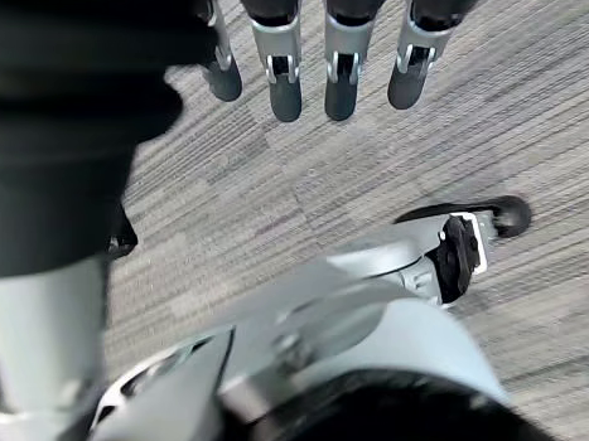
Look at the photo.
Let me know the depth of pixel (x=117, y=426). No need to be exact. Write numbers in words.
one hundred eight millimetres

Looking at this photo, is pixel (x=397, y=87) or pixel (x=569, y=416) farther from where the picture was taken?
pixel (x=569, y=416)

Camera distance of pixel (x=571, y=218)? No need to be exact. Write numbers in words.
five hundred one millimetres

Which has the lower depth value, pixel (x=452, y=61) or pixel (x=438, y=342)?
pixel (x=438, y=342)

